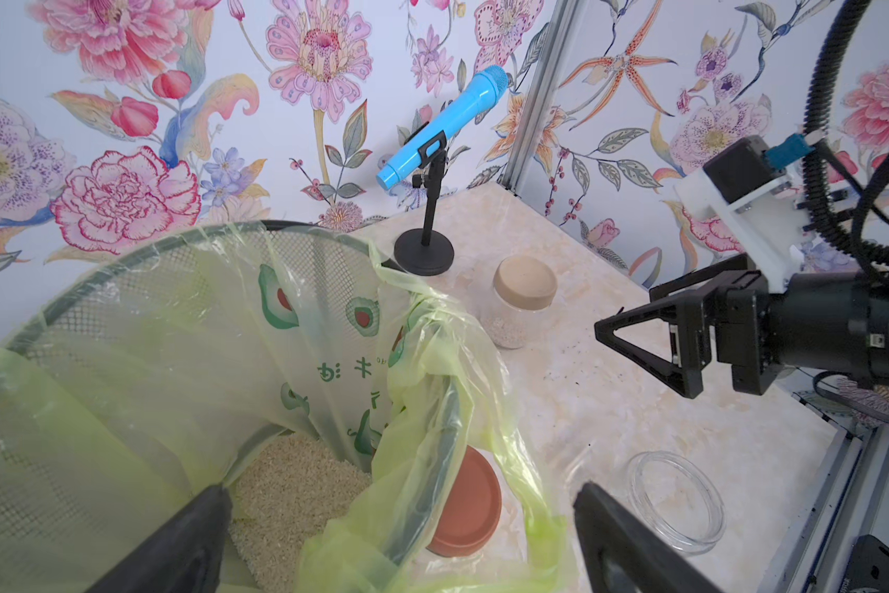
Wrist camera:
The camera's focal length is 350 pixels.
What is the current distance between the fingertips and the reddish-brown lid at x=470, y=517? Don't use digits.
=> Nine inches
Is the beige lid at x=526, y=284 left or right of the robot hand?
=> Right
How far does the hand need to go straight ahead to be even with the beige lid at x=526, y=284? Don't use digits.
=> Fourteen inches
